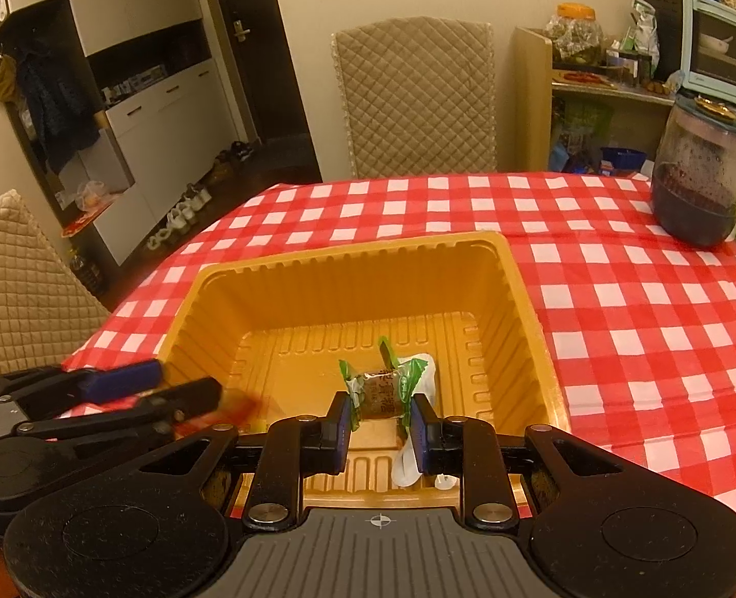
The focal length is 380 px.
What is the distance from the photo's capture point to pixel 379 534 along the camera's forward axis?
0.05 meters

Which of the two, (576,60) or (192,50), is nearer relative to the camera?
(576,60)

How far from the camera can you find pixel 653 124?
3.114 feet

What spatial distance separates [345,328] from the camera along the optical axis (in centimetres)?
34.1

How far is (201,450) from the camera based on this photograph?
0.08 metres

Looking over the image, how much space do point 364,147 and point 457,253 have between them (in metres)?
0.86

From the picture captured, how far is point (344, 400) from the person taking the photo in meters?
0.12

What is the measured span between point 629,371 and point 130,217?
7.667ft

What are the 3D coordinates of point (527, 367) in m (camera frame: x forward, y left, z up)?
(0.214, -0.096, -0.041)

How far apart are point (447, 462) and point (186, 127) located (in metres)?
2.79

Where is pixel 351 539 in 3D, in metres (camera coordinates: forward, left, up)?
(0.050, 0.003, -0.037)

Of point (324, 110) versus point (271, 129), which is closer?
point (324, 110)

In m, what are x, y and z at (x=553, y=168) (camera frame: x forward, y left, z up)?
(0.896, -0.492, 0.353)

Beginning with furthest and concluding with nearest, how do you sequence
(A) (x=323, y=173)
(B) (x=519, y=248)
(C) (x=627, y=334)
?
(A) (x=323, y=173)
(B) (x=519, y=248)
(C) (x=627, y=334)

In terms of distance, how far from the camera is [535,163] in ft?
3.10

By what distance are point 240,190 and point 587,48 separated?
223.8 centimetres

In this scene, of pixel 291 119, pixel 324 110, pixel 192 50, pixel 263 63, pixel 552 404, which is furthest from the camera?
pixel 291 119

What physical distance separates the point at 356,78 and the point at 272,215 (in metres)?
0.64

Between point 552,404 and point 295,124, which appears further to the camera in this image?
point 295,124

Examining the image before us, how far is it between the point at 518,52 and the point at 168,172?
7.024 ft

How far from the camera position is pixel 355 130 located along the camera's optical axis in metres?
1.03

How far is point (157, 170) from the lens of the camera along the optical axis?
2.05m

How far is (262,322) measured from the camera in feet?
1.15
